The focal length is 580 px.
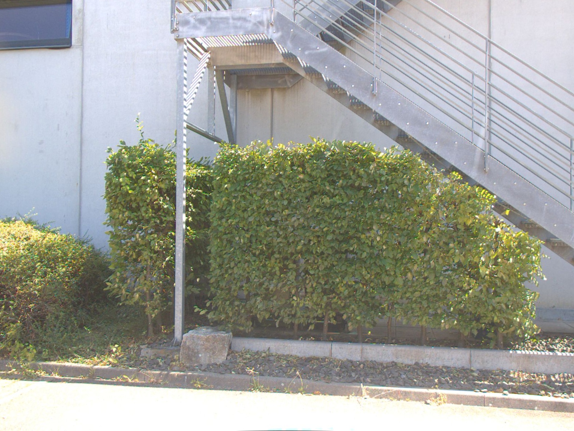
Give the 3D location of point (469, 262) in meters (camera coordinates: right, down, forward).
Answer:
(1.66, 0.40, 5.28)

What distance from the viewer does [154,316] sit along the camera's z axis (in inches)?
239

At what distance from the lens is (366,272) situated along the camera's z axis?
17.8 ft

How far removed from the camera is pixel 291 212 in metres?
5.54

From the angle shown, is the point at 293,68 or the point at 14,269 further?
the point at 293,68

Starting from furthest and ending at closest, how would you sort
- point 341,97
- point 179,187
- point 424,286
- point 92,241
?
1. point 92,241
2. point 341,97
3. point 179,187
4. point 424,286

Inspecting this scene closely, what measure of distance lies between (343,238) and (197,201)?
2.00 meters

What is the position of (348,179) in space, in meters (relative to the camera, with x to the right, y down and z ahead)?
(0.59, -0.33, 5.52)

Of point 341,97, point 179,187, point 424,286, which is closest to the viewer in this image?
point 424,286

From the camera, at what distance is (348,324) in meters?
6.29

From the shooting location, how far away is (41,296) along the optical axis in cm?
591

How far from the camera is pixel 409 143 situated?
644 centimetres

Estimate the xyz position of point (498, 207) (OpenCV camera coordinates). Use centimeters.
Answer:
(222, -8, 610)

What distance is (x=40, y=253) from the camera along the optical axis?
20.1 feet

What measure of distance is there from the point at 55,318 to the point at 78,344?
0.34m

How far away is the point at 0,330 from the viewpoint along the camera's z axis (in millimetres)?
6008

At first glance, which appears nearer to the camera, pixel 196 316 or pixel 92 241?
pixel 196 316

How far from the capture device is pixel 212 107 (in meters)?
7.83

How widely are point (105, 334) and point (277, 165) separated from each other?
264cm

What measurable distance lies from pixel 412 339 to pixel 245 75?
4069 millimetres

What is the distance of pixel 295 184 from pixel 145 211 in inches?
62.8

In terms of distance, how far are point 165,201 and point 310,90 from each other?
9.43 ft
